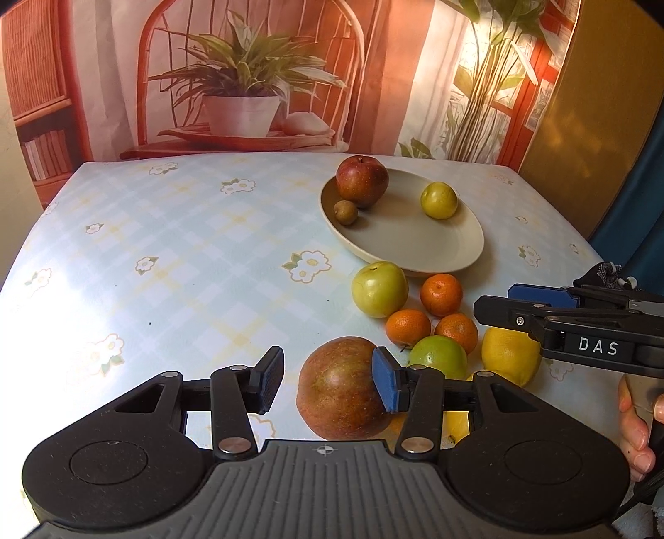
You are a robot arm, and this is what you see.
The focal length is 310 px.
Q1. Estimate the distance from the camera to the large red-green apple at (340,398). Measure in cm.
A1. 13.9

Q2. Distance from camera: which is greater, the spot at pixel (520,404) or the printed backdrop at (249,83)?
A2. printed backdrop at (249,83)

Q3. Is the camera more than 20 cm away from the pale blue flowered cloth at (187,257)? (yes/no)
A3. Yes.

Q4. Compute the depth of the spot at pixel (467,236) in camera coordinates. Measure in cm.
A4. 35.1

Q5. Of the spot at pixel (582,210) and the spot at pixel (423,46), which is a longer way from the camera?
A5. spot at pixel (582,210)

